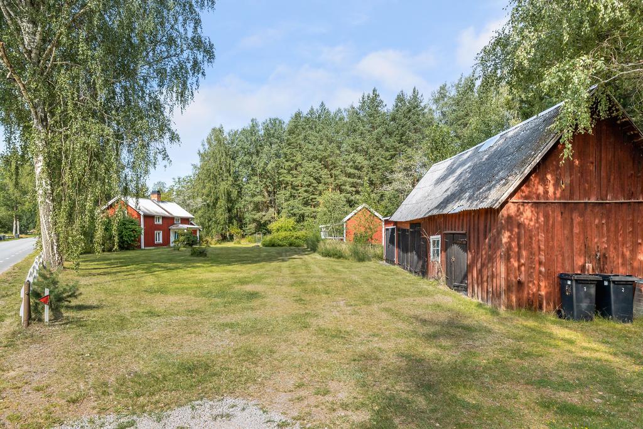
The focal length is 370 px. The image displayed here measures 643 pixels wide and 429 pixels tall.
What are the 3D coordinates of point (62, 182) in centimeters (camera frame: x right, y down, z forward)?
(-957, -118, 1377)

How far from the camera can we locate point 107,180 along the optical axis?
46.4 feet

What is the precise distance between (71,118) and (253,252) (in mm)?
20183

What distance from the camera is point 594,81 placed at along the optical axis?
9352mm

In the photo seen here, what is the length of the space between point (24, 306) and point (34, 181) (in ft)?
30.3

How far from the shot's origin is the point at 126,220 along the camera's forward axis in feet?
114

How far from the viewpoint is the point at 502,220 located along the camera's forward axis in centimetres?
947

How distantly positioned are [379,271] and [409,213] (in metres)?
3.28

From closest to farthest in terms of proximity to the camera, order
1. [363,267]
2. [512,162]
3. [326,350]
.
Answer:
1. [326,350]
2. [512,162]
3. [363,267]

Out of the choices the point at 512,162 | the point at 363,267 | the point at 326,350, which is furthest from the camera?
the point at 363,267

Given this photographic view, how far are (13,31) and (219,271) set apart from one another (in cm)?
1210

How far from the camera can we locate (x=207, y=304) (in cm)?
1053

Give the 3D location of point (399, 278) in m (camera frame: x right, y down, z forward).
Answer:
(3.32, 2.74, 15.95)

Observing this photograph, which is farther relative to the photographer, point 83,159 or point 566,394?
point 83,159

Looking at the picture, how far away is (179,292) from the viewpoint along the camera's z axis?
1255 cm

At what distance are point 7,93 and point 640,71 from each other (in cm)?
2069

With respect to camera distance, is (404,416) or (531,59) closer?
(404,416)

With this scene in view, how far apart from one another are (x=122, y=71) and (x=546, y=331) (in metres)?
17.3

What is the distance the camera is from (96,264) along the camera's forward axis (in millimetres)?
21094

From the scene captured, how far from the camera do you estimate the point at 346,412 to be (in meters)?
4.40

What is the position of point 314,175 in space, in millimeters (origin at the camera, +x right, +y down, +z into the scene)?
(-881, -5204, 49844)

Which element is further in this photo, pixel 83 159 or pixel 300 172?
pixel 300 172

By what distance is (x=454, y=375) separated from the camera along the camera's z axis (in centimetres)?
550
